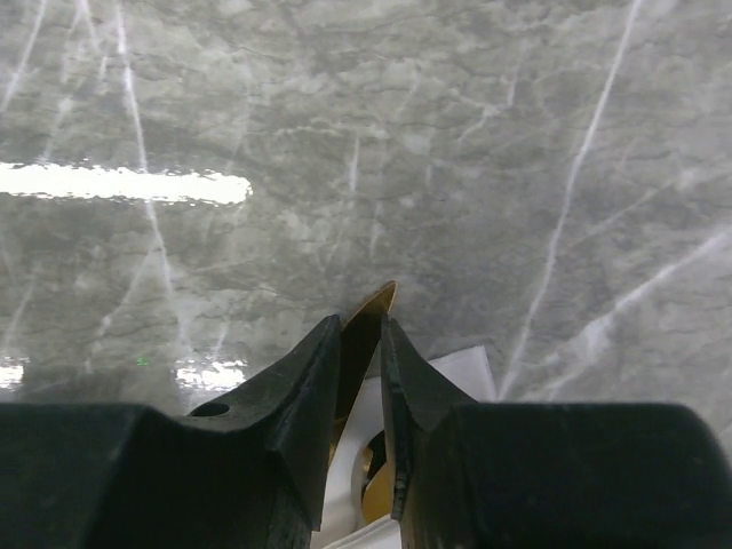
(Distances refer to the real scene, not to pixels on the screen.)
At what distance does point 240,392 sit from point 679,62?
177 mm

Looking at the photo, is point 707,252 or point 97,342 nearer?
point 97,342

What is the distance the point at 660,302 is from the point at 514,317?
5.8cm

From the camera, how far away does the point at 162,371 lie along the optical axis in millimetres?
148

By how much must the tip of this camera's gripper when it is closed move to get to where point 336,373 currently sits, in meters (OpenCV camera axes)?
(-0.007, 0.015, 0.002)

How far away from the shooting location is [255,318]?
150 millimetres

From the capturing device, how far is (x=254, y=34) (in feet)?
0.446

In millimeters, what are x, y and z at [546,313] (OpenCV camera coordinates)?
(62, 15, 163)

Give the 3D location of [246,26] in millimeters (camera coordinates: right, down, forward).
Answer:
(-39, -74, 135)

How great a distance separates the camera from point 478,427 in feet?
0.114

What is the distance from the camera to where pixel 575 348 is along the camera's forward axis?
0.167 meters

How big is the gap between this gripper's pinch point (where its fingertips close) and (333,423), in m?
0.034

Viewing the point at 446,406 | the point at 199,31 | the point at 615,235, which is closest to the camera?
the point at 446,406

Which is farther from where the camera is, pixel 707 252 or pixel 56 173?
pixel 707 252

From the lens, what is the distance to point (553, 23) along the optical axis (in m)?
0.147

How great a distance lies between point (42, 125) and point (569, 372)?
0.193 meters

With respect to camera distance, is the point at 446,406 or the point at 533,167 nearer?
the point at 446,406

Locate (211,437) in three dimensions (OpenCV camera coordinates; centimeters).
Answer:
(-1.6, 1.6, 4.4)

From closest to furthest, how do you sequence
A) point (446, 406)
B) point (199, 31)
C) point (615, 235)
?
1. point (446, 406)
2. point (199, 31)
3. point (615, 235)

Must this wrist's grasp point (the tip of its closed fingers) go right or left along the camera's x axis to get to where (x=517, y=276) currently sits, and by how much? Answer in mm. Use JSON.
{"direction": "right", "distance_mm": 56}

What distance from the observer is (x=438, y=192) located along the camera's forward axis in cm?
15.1

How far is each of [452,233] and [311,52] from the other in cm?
7.3

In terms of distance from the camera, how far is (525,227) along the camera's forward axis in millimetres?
157

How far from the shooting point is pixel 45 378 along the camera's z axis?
144mm

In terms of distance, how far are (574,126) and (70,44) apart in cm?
16.0

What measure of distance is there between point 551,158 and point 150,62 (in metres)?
0.132

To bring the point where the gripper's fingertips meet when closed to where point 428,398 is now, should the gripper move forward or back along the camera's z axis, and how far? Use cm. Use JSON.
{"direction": "back", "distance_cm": 6.7}
